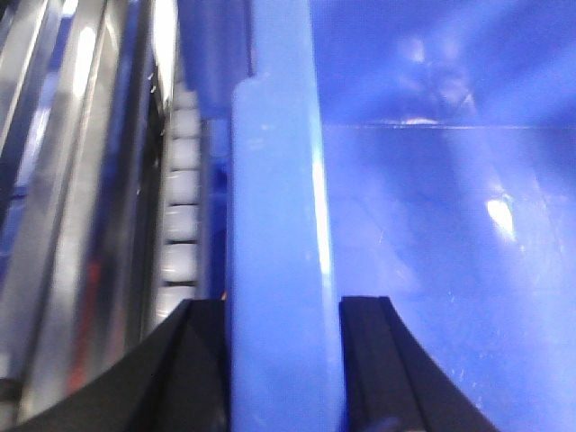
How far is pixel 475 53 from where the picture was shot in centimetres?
26.3

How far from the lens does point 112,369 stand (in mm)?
80

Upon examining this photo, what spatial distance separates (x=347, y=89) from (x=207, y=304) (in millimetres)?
216

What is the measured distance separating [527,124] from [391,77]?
123 mm

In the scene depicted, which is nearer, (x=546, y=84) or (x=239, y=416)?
(x=239, y=416)

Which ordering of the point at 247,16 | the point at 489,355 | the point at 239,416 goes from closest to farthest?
the point at 239,416 → the point at 247,16 → the point at 489,355

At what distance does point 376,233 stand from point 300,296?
8.34 inches

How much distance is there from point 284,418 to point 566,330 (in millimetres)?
259

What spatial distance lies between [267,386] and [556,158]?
0.317 metres

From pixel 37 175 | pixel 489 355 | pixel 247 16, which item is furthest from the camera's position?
pixel 37 175

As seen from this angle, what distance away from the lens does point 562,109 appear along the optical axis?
1.014 feet

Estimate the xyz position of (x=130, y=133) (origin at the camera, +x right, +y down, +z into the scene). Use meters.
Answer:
(-0.130, -0.055, 0.398)

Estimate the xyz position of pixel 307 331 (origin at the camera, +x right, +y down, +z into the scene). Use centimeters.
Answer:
(0.6, 2.5, 8.0)

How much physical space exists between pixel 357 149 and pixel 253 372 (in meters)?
0.246

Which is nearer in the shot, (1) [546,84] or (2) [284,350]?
(2) [284,350]

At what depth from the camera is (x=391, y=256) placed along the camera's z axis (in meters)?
0.280

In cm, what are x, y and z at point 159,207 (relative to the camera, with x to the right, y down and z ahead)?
(-9.9, 1.0, 38.0)

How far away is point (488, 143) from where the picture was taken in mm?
320

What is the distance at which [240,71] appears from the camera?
219 millimetres

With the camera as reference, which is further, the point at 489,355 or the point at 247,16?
the point at 489,355

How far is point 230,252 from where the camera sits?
0.086 m

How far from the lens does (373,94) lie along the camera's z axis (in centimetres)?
29.1

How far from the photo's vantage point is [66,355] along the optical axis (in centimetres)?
29.4
